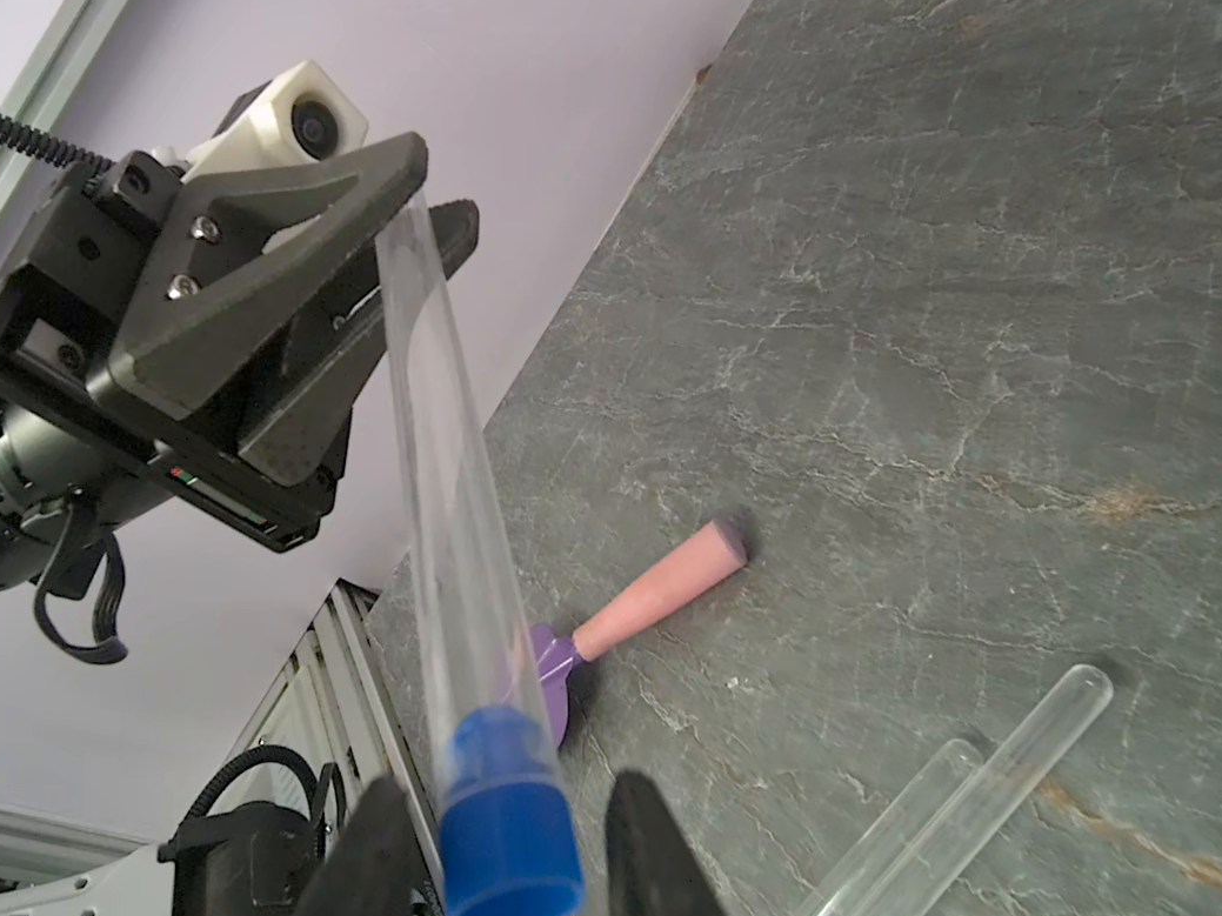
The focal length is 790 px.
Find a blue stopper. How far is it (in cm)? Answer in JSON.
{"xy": [507, 821], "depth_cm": 8.4}
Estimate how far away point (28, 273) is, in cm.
17.9
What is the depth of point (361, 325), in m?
0.186
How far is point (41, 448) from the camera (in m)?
0.193
